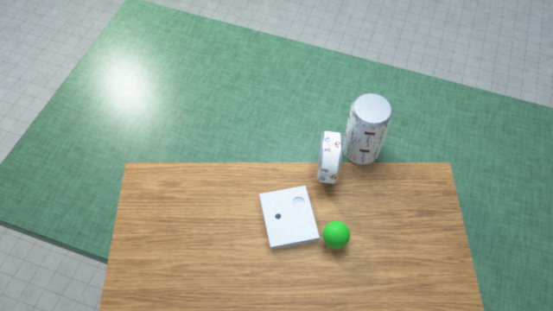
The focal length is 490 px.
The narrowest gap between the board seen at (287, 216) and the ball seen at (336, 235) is 0.6 cm.
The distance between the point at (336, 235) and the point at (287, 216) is 9.0 cm.
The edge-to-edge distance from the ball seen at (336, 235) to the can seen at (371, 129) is 12.7 cm.
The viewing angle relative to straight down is 32°.
